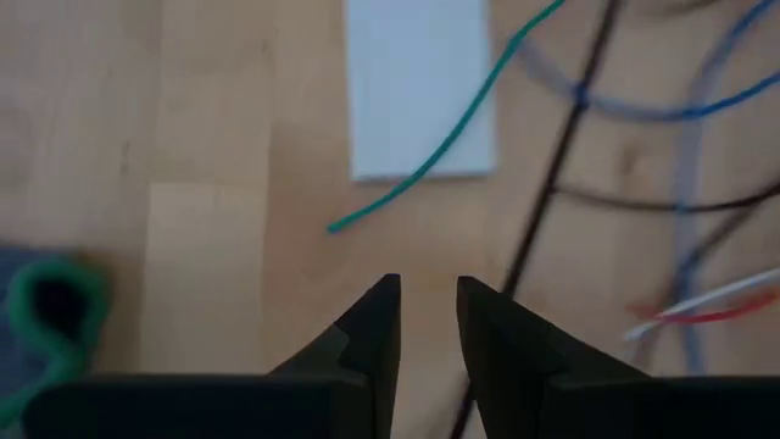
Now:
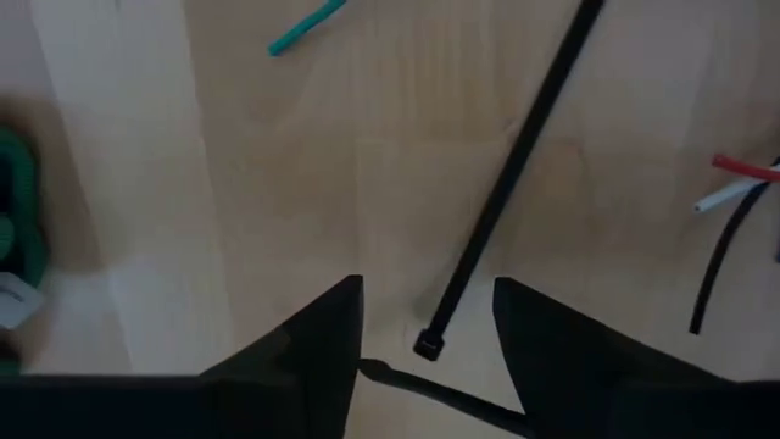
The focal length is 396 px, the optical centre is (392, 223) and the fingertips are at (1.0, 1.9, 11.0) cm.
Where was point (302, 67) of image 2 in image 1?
[349, 241]
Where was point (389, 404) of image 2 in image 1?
out of view
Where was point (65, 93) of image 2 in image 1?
[156, 242]
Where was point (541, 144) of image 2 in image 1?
[518, 297]
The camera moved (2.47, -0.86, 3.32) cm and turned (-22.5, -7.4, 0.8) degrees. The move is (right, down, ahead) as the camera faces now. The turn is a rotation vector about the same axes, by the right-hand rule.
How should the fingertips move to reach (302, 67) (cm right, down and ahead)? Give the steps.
In image 1: (349, 241)
Lens distortion: small
Corrected for the turn = (349, 241) rotated by (22.5, 7.4, -0.8) degrees = (399, 80)
Disparity in x = 399 - 302 = 97 px
Pixels from centre = 399 - 392 = 7 px
Depth = (focal length * move right - pixels from centre * move ahead) / disparity = (396 * 2.47 - 7 * 3.32) / 97 = (978.12 - 23.24) / 97 = 954.88 / 97 = 9.8 cm
Right of the camera = (x - centre x) * depth / focal length = (302 - 392) * 9.8 / 396 = -2.2 cm
Down from the camera = (y - centre y) * depth / focal length = (67 - 223) * 9.8 / 396 = -3.9 cm
From the fingertips = (right, down, depth) - fingertips = (-2.2, -3.9, 9.8) - (1.0, 1.9, 11.0) = (-3.2, -5.8, -1.2) cm
Is that point where the fingertips would close? no
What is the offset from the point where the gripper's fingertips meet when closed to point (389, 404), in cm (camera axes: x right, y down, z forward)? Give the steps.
In image 1: out of view, so can't triangulate
Depth ~ 13.0 cm
Right of the camera = (x - centre x) * depth / focal length = (389 - 392) * 13.0 / 396 = -0.1 cm
Down from the camera = (y - centre y) * depth / focal length = (404 - 223) * 13.0 / 396 = 5.9 cm
From the fingertips = (right, down, depth) - fingertips = (-0.1, 5.9, 13.0) - (1.0, 1.9, 11.0) = (-1.1, 4.0, 2.0) cm
Is that point where the fingertips would close? no
